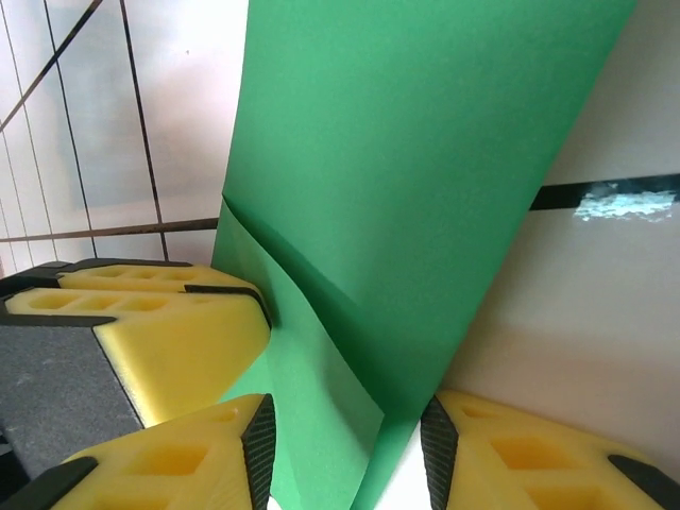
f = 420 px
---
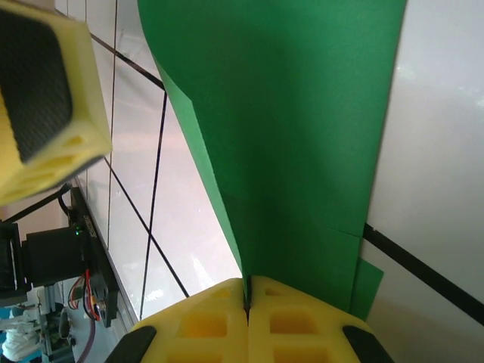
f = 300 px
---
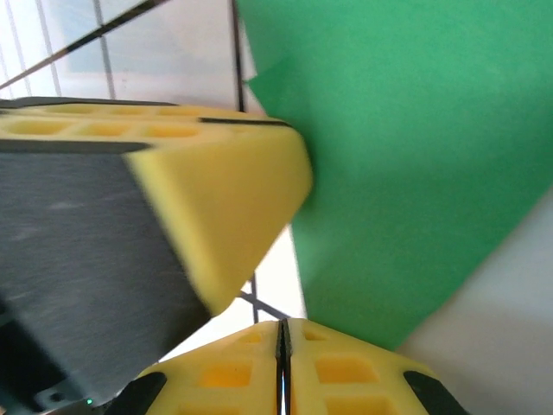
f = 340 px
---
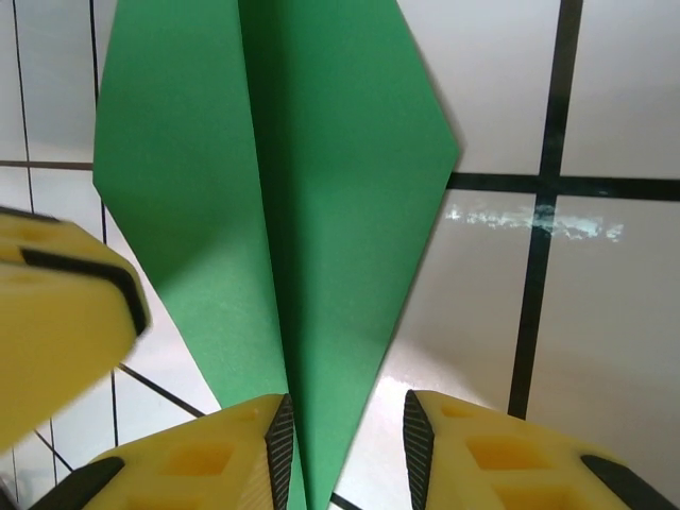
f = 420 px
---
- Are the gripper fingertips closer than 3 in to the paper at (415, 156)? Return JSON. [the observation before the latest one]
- {"value": true}
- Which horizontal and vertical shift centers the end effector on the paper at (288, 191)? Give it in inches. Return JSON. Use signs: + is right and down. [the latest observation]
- {"right_in": -0.7, "down_in": -1.4}
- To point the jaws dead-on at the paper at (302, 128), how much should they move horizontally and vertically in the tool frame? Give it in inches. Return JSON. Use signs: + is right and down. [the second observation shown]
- {"right_in": 0.6, "down_in": -1.9}
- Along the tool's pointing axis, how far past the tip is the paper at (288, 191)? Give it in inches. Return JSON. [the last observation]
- {"value_in": 2.1}
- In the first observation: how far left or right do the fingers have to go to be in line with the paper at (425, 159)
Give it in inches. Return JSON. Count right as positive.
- {"right_in": 0.6}
